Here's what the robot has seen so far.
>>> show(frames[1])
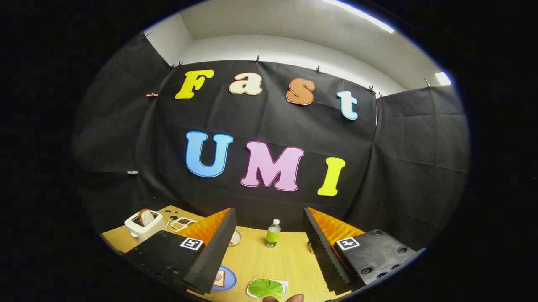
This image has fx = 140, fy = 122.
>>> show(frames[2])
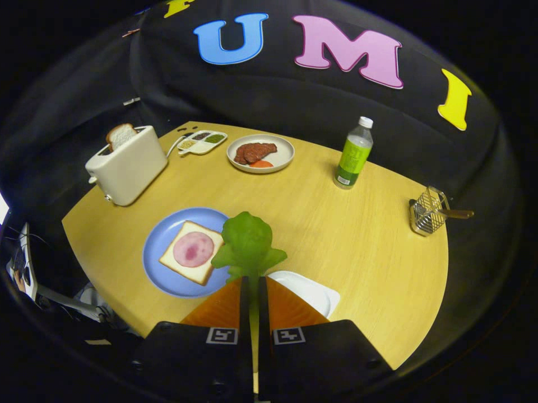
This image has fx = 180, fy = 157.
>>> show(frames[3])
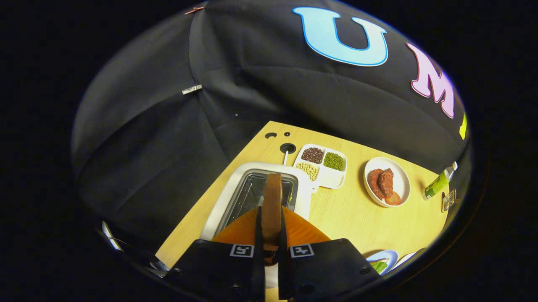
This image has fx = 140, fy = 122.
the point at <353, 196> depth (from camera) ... 32 cm
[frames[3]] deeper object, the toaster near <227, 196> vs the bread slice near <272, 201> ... The toaster
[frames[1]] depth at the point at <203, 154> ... 81 cm
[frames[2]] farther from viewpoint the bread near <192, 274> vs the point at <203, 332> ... The bread near <192, 274>
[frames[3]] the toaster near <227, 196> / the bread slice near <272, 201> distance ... 9 cm
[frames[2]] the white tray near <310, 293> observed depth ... 28 cm
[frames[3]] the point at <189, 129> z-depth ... 62 cm
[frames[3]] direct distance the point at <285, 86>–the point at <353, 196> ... 50 cm
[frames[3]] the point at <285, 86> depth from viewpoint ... 47 cm
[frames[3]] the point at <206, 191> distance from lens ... 36 cm
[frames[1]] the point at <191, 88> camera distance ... 81 cm
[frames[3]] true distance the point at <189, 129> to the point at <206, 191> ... 46 cm
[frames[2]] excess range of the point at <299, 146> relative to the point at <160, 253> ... 30 cm
